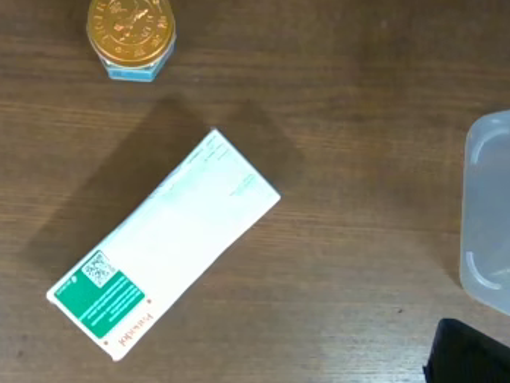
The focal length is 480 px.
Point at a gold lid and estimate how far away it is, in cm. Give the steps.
Location: (130, 22)
Opposite edges: (88, 24), (173, 24)
Size in the image = 173 - 88 = 85 px
True size ≈ 3.9 cm
Depth = focal length × true size / size in the image = 480 × 3.9 / 85 = 22.0 cm
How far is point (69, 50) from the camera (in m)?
0.26
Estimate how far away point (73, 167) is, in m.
0.27
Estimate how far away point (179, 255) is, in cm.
24.3
